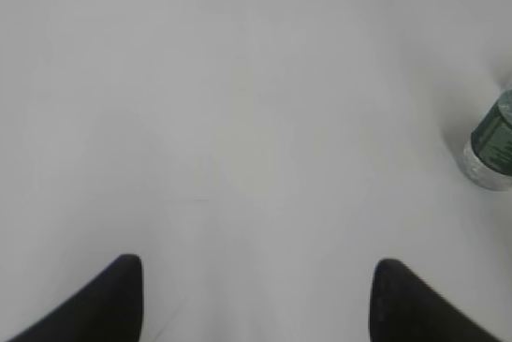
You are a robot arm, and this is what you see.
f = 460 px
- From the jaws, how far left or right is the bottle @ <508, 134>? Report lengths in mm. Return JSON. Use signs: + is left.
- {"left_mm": -187}
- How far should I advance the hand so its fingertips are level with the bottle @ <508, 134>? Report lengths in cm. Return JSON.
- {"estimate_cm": 23.5}
